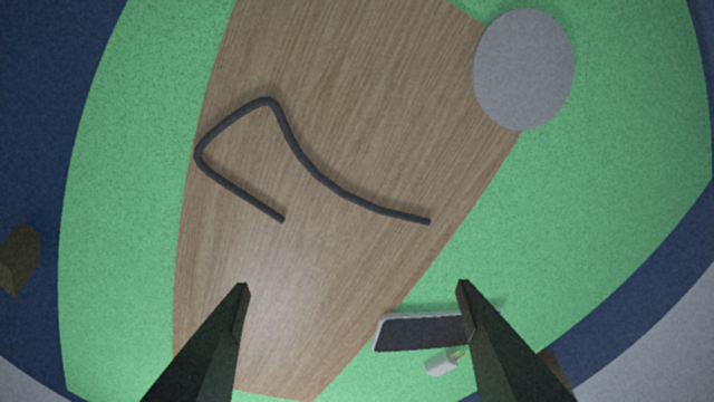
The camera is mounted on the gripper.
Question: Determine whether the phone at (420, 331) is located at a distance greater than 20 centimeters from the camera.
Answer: yes

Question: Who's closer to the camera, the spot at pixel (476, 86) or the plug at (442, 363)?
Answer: the spot at pixel (476, 86)

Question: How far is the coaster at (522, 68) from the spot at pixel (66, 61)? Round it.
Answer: 118 centimeters

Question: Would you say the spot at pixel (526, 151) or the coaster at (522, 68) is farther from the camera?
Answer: the spot at pixel (526, 151)

